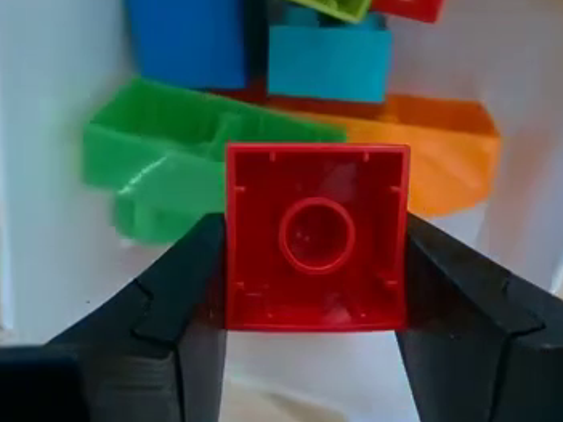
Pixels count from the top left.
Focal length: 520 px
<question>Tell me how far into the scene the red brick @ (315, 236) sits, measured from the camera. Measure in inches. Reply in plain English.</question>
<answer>From the lens, the red brick @ (315, 236) is about 4 in away.</answer>
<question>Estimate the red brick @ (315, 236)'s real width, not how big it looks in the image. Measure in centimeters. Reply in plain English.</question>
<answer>The red brick @ (315, 236) measures 3 cm across.</answer>
